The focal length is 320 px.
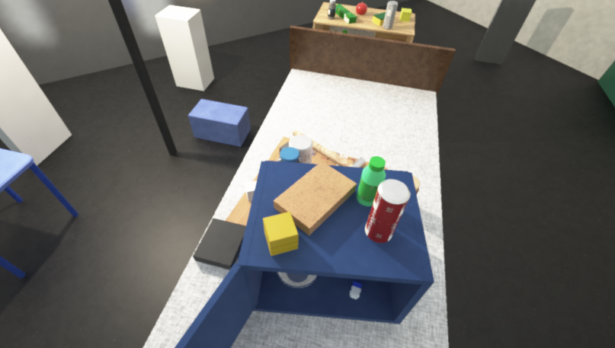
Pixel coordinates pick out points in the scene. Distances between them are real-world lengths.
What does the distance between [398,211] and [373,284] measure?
0.332 metres

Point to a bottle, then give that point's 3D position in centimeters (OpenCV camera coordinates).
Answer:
(371, 180), at (12.3, 1.3, 61.4)

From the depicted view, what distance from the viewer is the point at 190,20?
229.0 cm

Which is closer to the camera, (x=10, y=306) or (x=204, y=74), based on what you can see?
(x=10, y=306)

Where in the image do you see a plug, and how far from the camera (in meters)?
(355, 290), 0.759 meters

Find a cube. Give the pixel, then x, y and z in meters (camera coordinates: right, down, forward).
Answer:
(280, 233), at (-0.047, 0.105, 0.560)

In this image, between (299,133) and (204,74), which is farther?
(204,74)

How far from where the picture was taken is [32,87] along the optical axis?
193.1 centimetres

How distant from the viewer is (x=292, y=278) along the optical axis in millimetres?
786

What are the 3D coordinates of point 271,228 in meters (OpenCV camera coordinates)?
(-0.064, 0.098, 0.565)

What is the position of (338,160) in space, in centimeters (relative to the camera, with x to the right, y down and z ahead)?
(10.4, -4.6, 106.5)

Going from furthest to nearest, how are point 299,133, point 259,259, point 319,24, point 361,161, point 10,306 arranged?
point 319,24 → point 10,306 → point 299,133 → point 361,161 → point 259,259

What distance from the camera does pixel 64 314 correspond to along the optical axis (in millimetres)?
1460

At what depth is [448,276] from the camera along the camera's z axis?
5.471 feet

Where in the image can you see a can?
(386, 210)

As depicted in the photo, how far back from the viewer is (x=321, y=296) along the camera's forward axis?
76.3cm

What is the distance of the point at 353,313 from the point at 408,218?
0.267 m

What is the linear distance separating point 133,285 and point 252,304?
3.780ft

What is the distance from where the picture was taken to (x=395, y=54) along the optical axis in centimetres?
132.6

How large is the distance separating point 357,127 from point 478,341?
44.98 inches

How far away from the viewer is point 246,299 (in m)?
0.671
